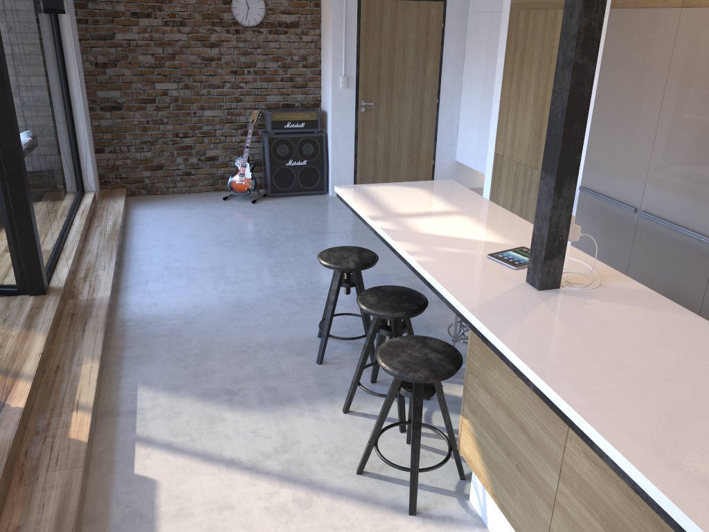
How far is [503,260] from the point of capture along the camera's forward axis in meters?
2.72

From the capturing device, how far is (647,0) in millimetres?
3600

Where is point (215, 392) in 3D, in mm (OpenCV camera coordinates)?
(-757, 637, 3347)

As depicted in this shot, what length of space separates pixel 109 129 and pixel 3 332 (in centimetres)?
365

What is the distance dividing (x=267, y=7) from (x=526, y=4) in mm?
3003

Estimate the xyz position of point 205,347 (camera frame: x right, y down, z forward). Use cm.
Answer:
(-92, 45, 380)

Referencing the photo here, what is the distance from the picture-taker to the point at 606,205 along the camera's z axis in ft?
13.4

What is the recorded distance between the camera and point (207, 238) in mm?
5658

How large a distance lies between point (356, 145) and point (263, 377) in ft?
13.3

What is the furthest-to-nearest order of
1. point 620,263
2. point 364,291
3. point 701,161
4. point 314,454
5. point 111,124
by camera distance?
1. point 111,124
2. point 620,263
3. point 701,161
4. point 364,291
5. point 314,454

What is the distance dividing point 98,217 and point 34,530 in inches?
159

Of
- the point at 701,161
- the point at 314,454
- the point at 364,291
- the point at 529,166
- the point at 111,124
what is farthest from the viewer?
the point at 111,124

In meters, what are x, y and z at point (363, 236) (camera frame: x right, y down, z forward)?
(0.08, -0.37, 5.81)

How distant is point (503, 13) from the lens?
5.09 m

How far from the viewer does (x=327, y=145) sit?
7013 mm

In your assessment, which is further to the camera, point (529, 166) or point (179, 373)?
point (529, 166)

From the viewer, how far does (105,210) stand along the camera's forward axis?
19.8ft

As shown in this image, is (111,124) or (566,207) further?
(111,124)

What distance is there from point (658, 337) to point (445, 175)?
216 inches

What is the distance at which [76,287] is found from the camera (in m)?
4.34

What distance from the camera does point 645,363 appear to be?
1.94m

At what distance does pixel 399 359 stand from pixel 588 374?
0.81 m

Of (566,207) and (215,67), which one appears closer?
(566,207)
